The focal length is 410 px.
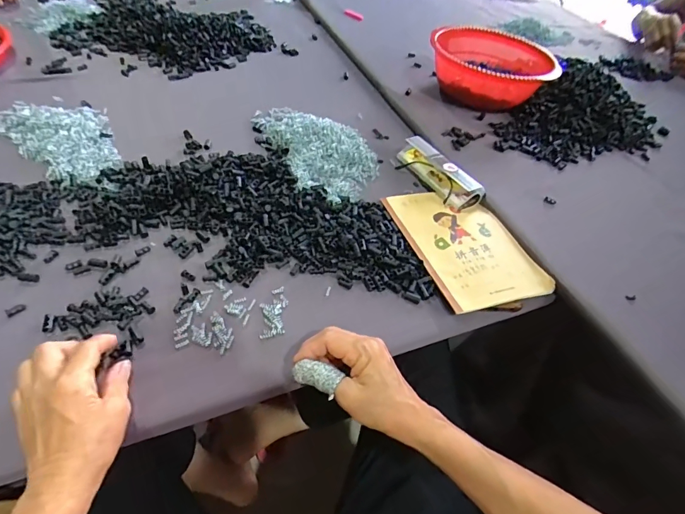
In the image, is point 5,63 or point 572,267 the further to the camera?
point 572,267

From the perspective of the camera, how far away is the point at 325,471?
0.891m

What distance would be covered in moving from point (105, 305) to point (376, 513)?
0.348 metres

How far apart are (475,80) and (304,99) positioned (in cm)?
32.4

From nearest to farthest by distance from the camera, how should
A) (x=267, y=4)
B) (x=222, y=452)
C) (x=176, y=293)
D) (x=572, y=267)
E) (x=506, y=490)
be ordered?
(x=506, y=490) → (x=176, y=293) → (x=222, y=452) → (x=572, y=267) → (x=267, y=4)

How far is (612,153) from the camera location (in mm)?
739

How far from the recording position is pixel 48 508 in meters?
0.270

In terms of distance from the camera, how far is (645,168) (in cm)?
75.9

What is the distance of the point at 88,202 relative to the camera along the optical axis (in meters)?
0.525

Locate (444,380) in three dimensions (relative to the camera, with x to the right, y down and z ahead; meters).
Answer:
(0.140, 0.170, 0.561)

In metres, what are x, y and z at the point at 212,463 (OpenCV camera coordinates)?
(-0.213, 0.338, 0.668)

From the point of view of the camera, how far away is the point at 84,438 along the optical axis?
29.8 centimetres

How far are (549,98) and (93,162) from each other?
2.601ft

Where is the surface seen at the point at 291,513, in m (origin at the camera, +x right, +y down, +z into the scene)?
(-0.109, 0.547, 0.870)

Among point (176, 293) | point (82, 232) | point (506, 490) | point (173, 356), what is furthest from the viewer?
point (82, 232)

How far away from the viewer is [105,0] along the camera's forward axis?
1013mm

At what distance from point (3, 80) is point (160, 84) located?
266mm

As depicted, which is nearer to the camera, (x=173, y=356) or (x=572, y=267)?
(x=173, y=356)

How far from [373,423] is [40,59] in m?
0.922

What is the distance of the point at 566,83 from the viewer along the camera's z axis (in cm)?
77.5

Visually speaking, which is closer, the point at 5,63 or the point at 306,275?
the point at 306,275

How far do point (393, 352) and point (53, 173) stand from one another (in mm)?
513

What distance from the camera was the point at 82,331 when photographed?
0.400 metres
